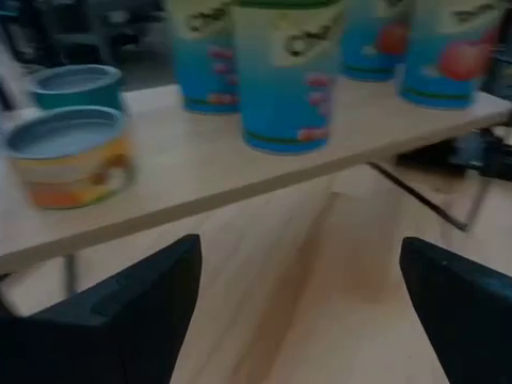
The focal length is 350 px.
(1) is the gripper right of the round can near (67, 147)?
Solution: yes
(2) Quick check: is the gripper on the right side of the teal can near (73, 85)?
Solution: yes
